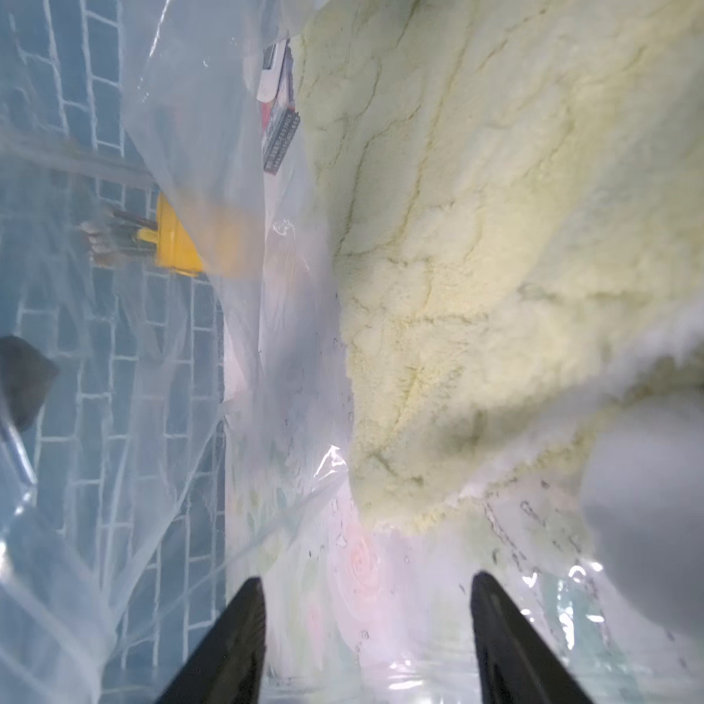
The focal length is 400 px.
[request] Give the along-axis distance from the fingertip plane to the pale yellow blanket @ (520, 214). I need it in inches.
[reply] 4 in
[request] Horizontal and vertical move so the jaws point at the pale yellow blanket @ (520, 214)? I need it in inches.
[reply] 2 in right, 3 in up
